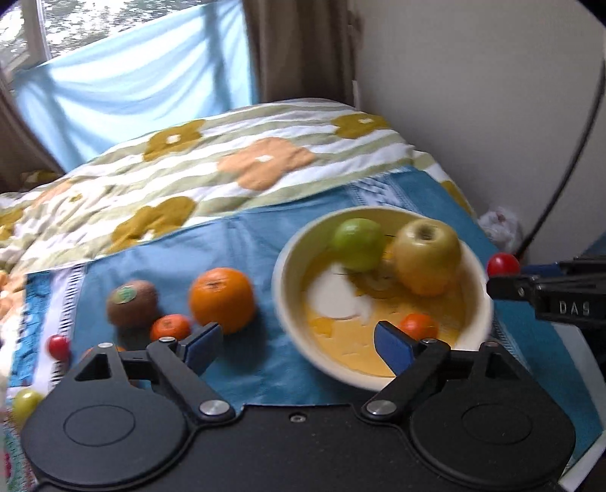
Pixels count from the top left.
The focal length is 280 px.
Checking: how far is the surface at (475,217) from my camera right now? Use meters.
0.629 meters
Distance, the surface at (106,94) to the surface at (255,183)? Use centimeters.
115.0 centimeters
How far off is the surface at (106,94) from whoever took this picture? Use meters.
1.032 meters
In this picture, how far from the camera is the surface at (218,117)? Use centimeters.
104.9 centimeters
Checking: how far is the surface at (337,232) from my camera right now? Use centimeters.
27.0 centimeters
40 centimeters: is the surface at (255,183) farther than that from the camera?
Yes
